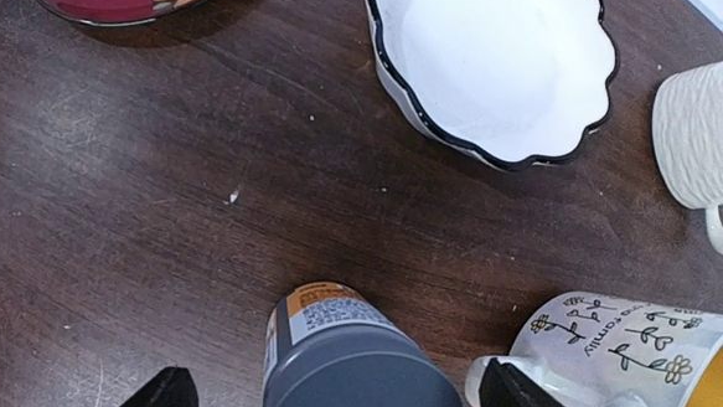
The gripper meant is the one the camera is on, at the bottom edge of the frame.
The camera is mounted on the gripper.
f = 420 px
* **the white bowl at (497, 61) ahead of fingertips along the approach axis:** 15 centimeters
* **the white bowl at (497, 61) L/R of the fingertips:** Right
